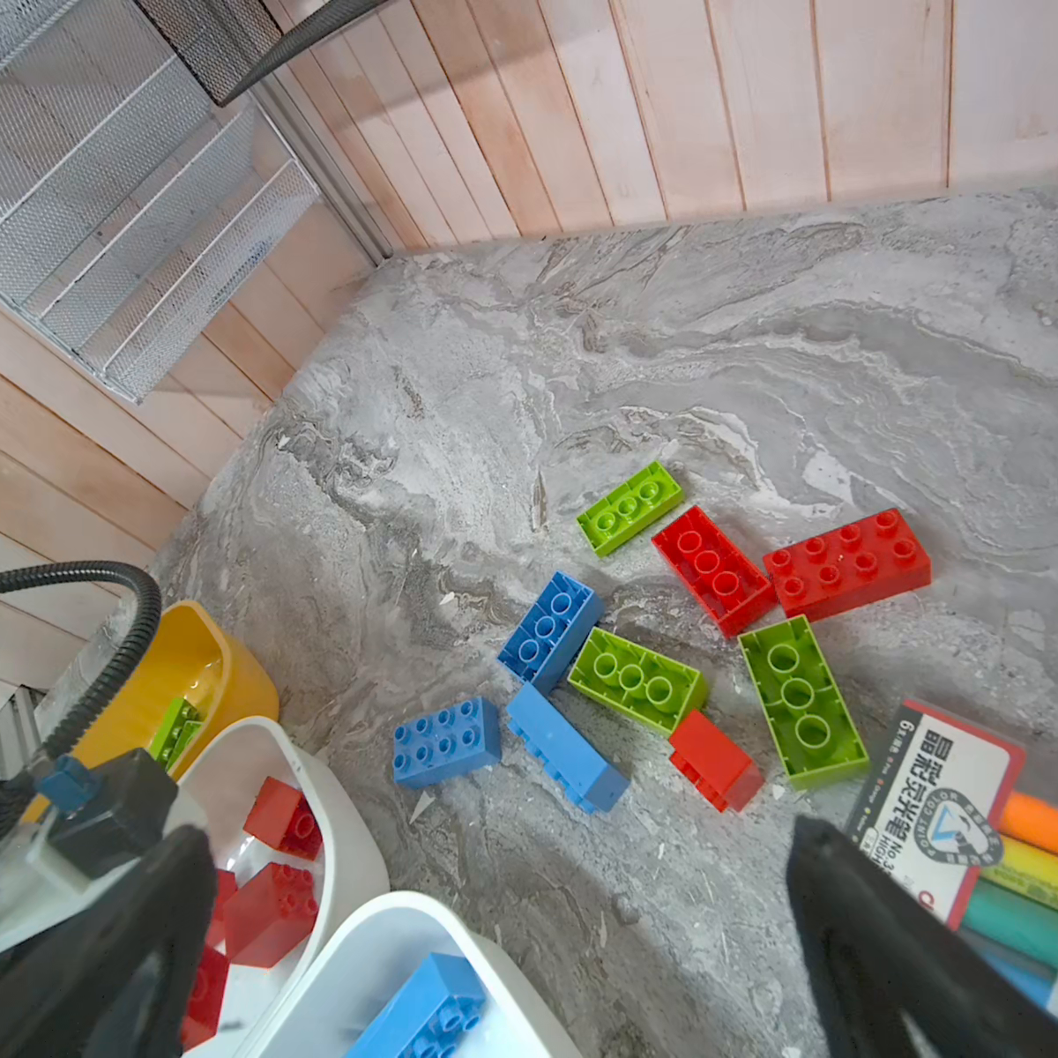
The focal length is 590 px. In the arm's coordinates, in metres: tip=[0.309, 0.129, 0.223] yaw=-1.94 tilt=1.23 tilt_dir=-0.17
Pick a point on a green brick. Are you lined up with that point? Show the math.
Green brick: pixel (814, 733)
Spot straight below the gripper: (757, 975)
Offset right in the image ≈ 0.049 m
Offset up in the image ≈ 0.076 m
Image right, in the arm's axes = (cos(yaw), sin(yaw)) = (cos(-1.94), sin(-1.94)) = (-0.361, -0.933)
Image up, in the arm's axes = (-sin(yaw), cos(yaw)) = (0.933, -0.361)
Move = offset right * image right + offset up * image up = 0.049 * (-0.361, -0.933) + 0.076 * (0.933, -0.361) = (0.053, -0.073) m
New position = tip + move = (0.309, 0.129) + (0.053, -0.073) = (0.362, 0.056) m
Distance to move = sqrt(0.053^2 + (-0.073)^2) = 0.090 m
Lined up (within 0.02 m)? 0.090 >= 0.02, so no
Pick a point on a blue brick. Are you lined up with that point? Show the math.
Blue brick: pixel (573, 762)
Spot straight below the gripper: (757, 975)
Offset right in the image ≈ -0.057 m
Offset up in the image ≈ 0.080 m
Image right, in the arm's axes = (cos(yaw), sin(yaw)) = (cos(-1.94), sin(-1.94)) = (-0.361, -0.933)
Image up, in the arm's axes = (-sin(yaw), cos(yaw)) = (0.933, -0.361)
Move = offset right * image right + offset up * image up = -0.057 * (-0.361, -0.933) + 0.080 * (0.933, -0.361) = (0.095, 0.024) m
New position = tip + move = (0.309, 0.129) + (0.095, 0.024) = (0.404, 0.153) m
Distance to move = sqrt(0.095^2 + 0.024^2) = 0.098 m
Lined up (within 0.02 m)? 0.098 >= 0.02, so no
